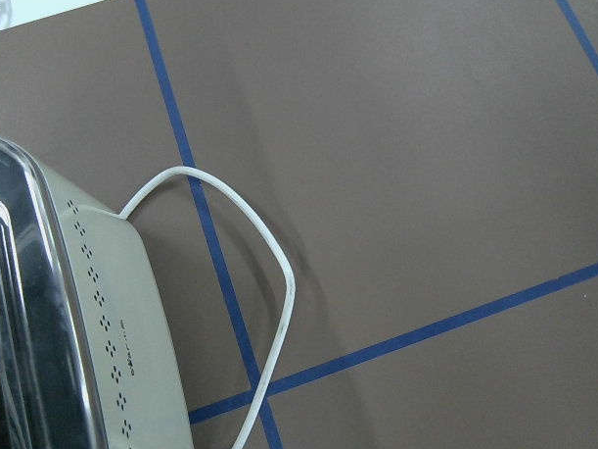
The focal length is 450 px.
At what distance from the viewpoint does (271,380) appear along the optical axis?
0.373m

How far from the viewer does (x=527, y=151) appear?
420 millimetres

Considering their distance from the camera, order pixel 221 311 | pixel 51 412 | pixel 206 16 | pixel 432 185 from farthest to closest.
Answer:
pixel 206 16
pixel 432 185
pixel 221 311
pixel 51 412

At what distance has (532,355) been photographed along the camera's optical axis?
37.9 cm

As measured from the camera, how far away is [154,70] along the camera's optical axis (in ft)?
1.429

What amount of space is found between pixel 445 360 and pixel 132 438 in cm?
25.4

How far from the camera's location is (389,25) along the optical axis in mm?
449

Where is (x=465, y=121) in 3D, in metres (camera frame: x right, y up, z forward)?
(0.156, 0.097, 0.427)

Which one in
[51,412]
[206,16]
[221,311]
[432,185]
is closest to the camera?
[51,412]

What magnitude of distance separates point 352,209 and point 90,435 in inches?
10.76

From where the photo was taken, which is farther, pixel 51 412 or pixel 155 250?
pixel 155 250

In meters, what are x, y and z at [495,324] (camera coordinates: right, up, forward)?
(0.166, -0.085, 0.384)

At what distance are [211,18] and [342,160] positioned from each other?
0.195 metres

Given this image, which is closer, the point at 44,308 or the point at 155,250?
the point at 44,308

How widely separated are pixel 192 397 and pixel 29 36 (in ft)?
1.235

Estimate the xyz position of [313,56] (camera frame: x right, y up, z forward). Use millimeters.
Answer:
(14, 163, 441)

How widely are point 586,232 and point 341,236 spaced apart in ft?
0.718

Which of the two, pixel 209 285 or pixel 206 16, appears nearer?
pixel 209 285

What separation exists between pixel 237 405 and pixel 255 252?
126 millimetres

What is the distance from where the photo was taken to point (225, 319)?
38.3 centimetres

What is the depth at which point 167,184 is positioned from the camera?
16.11 inches

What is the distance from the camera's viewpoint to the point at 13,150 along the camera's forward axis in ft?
0.710

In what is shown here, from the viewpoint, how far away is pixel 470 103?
1.412 feet
